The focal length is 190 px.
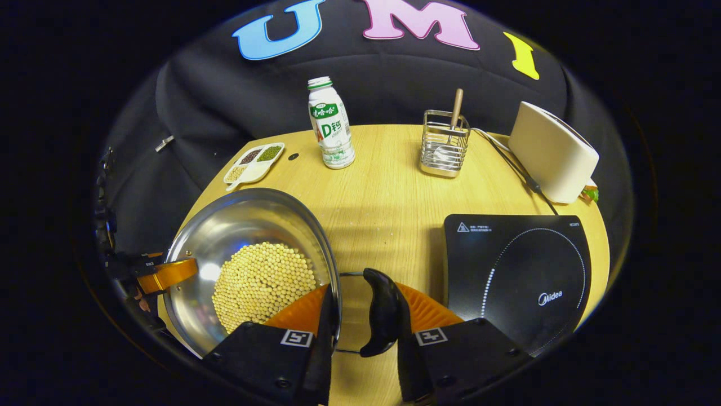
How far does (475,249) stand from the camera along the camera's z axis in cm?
15.8

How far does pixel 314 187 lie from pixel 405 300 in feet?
0.94

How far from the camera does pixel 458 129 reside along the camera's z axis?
0.931 feet

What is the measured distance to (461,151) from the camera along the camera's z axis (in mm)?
262

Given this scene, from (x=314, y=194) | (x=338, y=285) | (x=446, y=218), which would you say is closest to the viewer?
(x=338, y=285)

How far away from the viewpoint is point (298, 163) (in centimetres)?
40.4

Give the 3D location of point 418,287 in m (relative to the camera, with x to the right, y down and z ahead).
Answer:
(0.068, 0.108, 0.189)

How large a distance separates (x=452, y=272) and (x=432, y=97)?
58.6 cm

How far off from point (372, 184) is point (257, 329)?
29.4 cm

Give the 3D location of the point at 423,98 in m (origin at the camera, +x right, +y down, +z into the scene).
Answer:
(0.203, -0.403, 0.465)

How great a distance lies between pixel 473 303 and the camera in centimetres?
12.2

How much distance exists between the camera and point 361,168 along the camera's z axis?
35.5cm

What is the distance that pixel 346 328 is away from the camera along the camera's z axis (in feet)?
0.55

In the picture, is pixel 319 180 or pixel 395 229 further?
pixel 319 180

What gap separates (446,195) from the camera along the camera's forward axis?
0.28 meters

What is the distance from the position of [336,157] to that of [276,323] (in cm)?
32.2

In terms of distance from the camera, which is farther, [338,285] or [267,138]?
[267,138]

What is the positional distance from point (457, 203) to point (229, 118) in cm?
79.8

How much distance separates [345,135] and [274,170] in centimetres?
21.5

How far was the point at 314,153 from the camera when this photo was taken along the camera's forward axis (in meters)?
0.42

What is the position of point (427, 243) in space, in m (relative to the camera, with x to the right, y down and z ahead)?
(0.089, 0.055, 0.229)

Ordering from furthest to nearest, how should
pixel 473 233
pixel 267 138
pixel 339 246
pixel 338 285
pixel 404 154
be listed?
pixel 267 138
pixel 404 154
pixel 339 246
pixel 473 233
pixel 338 285

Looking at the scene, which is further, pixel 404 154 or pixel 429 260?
pixel 404 154
